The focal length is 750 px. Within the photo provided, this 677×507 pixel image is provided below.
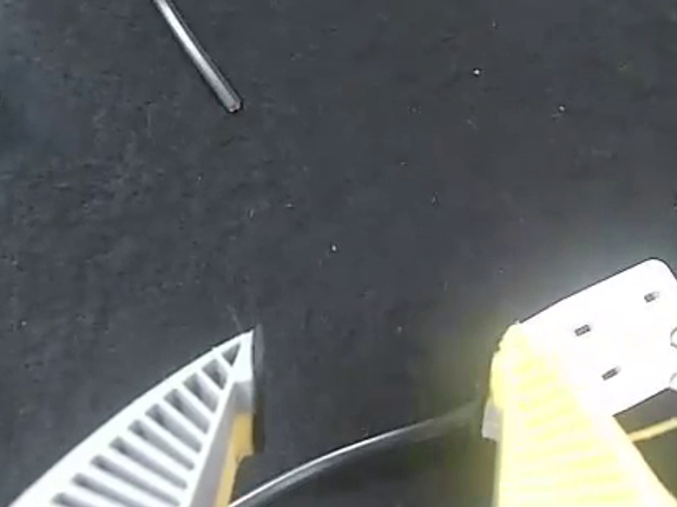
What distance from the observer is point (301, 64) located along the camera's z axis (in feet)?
0.766

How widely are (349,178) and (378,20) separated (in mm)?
63

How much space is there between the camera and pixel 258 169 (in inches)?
8.43

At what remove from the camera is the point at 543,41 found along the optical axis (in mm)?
249

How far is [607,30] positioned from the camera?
25.5 cm

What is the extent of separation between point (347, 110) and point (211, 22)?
54mm

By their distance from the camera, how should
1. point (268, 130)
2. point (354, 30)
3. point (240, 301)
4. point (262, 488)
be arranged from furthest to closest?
1. point (354, 30)
2. point (268, 130)
3. point (240, 301)
4. point (262, 488)

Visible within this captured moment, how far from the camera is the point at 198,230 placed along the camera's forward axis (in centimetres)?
20.4

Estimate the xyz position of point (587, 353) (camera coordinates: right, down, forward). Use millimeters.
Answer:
(58, 24, 176)

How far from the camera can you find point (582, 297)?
0.599 ft

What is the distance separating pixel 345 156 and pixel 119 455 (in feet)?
0.456

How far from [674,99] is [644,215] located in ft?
0.158

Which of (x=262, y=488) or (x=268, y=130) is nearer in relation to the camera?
(x=262, y=488)

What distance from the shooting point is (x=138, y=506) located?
0.088 metres

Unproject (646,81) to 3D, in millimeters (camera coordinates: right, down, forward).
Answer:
(101, -57, 246)

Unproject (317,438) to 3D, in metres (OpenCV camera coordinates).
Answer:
(-0.005, 0.045, 0.183)

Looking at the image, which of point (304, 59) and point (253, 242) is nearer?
point (253, 242)

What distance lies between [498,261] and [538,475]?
0.403ft

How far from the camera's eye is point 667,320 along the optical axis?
182mm

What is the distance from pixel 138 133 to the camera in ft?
0.707

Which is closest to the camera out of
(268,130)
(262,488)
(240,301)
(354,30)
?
(262,488)

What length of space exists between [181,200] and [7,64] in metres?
0.070
